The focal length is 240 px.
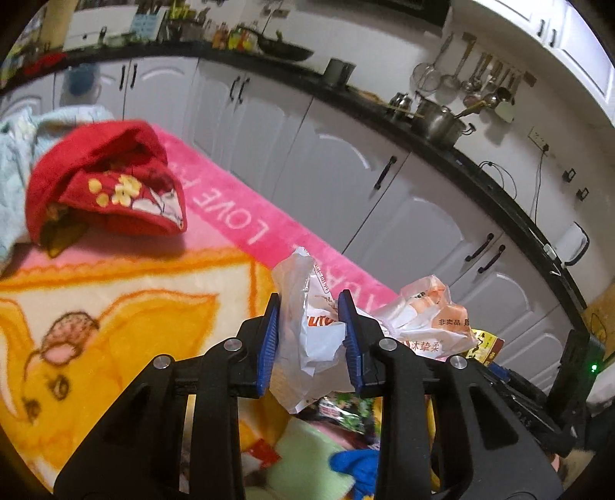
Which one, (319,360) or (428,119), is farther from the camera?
(428,119)

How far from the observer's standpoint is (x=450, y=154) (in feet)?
3.14

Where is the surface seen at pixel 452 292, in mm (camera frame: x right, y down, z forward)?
(514, 170, 710)

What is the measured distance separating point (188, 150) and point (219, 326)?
0.38m

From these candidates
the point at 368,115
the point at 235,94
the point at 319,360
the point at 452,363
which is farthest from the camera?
the point at 235,94

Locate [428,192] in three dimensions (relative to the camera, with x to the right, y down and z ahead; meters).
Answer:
(0.370, -0.158, 0.648)

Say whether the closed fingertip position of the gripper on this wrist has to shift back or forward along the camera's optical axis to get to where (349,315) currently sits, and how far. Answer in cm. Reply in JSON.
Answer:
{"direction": "back", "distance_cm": 3.3}

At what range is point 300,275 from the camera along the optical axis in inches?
4.31

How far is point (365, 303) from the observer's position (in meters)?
0.32

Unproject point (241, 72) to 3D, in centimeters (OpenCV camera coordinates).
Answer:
(-29.7, -77.9, 83.6)

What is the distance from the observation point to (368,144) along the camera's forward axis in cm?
69.9

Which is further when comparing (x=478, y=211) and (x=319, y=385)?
(x=478, y=211)

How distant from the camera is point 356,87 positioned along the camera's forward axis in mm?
1081

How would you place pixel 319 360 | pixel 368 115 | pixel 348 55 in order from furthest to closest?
pixel 348 55 > pixel 368 115 > pixel 319 360

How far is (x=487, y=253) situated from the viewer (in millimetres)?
591

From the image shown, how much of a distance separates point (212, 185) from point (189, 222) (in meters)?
0.10

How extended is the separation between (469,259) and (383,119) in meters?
0.52

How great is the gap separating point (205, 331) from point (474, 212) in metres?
0.73

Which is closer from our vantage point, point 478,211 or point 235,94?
point 478,211

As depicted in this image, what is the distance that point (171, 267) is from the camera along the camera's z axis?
23.5 cm

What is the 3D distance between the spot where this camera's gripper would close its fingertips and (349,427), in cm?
13.9

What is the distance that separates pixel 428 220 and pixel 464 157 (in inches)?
22.50

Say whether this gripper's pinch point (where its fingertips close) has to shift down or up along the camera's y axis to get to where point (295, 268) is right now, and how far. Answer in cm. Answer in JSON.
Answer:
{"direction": "up", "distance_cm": 2.3}

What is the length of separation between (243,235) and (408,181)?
568 millimetres

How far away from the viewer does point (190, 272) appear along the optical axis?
0.795 ft

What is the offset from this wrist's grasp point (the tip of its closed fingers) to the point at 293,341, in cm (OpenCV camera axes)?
(-0.5, 0.7, -3.6)

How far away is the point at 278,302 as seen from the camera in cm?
10.6
